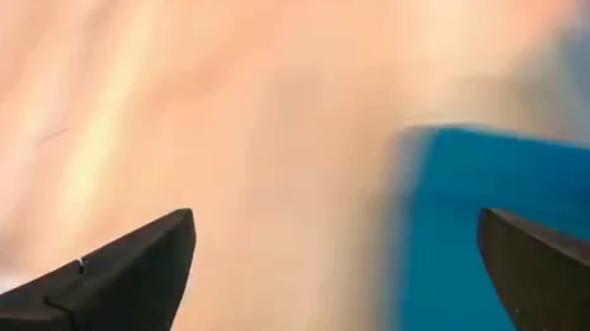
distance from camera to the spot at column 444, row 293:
230 millimeters
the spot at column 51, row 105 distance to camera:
279 millimeters
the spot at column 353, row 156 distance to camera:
265 millimeters
